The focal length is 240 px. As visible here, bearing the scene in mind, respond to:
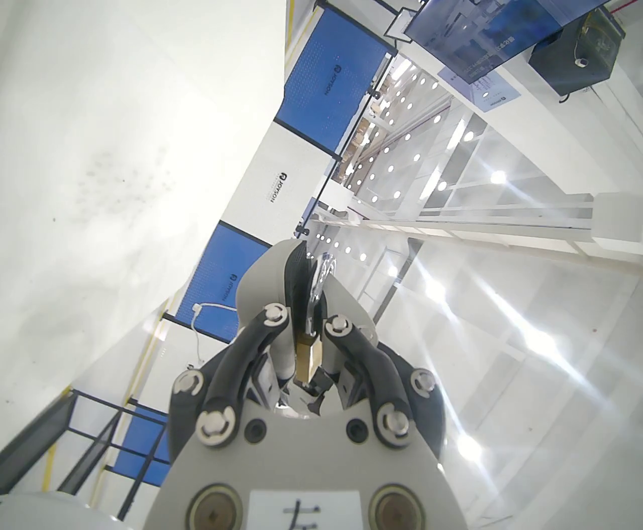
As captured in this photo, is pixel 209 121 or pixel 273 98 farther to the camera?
pixel 273 98

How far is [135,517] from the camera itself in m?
3.484

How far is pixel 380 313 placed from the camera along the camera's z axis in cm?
562.6

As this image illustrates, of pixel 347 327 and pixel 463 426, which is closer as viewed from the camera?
pixel 347 327

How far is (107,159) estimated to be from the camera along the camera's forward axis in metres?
0.168

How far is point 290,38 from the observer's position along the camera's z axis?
2336mm

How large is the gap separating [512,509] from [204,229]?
5212 mm

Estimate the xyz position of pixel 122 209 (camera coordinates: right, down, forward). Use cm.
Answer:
(-17.9, -5.3, 21.9)

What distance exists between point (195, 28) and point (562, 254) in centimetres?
535.5

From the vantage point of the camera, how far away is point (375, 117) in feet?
20.024

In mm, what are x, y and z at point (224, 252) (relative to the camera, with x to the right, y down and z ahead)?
(-1132, -170, 3093)

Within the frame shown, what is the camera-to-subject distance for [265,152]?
278.5 cm

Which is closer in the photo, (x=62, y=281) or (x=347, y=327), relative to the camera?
(x=347, y=327)

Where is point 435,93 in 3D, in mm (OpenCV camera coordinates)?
(2871, -4019, 5399)

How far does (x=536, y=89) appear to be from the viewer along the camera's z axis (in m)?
2.075

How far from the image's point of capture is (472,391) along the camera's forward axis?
12.479ft

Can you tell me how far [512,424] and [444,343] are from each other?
1.472m

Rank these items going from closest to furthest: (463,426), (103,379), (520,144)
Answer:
1. (103,379)
2. (520,144)
3. (463,426)

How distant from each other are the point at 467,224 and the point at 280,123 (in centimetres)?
357.6

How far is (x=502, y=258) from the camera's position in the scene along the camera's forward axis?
3986 mm

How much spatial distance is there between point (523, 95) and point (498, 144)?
103.19 inches

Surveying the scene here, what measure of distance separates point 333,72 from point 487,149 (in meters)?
3.639

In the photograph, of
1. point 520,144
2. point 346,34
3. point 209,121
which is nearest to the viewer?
point 209,121
